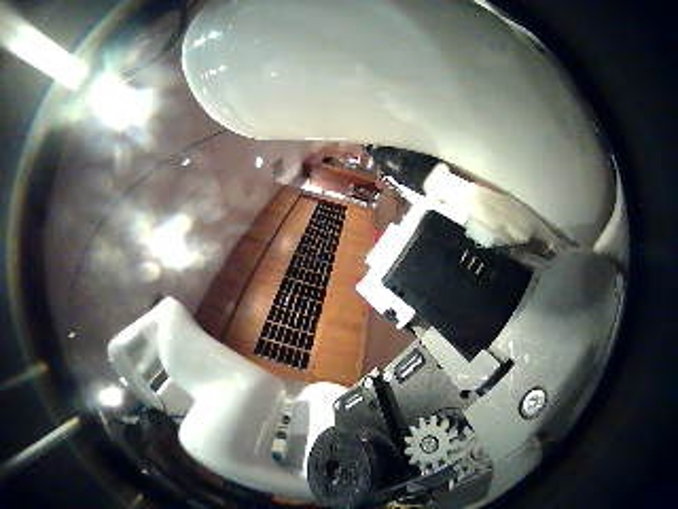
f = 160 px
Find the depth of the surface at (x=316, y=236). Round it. About 3.67m
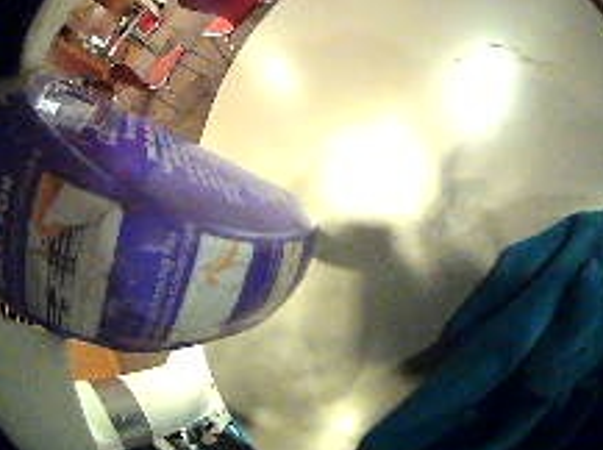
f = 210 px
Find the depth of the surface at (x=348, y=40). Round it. About 0.16m
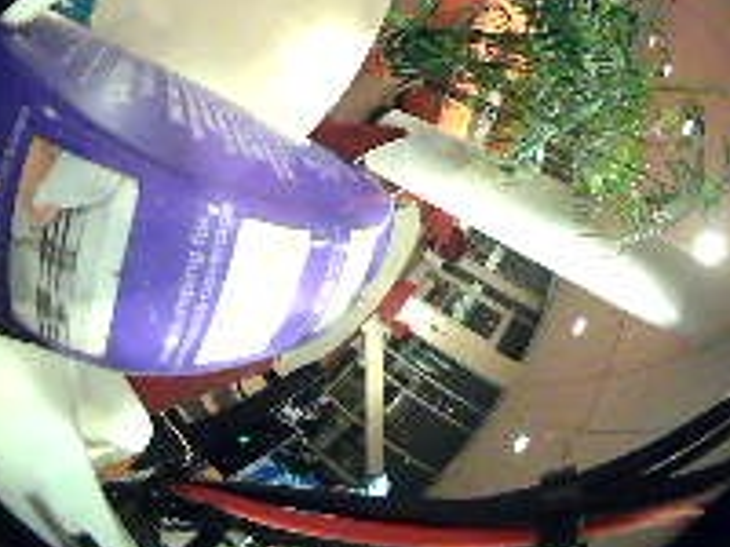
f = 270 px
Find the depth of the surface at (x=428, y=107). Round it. About 1.99m
